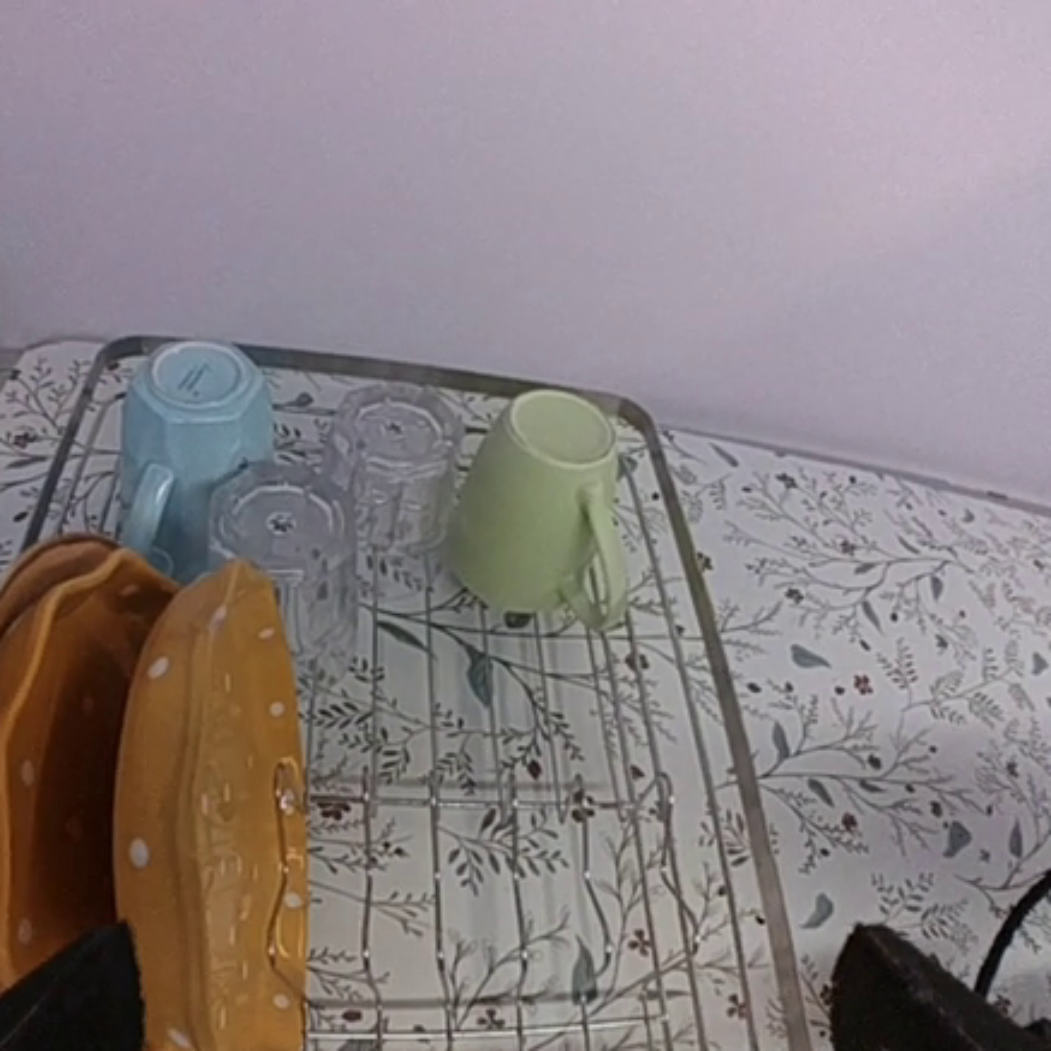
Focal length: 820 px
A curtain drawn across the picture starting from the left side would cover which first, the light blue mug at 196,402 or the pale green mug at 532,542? The light blue mug.
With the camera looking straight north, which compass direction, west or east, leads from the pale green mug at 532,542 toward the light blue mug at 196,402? West.
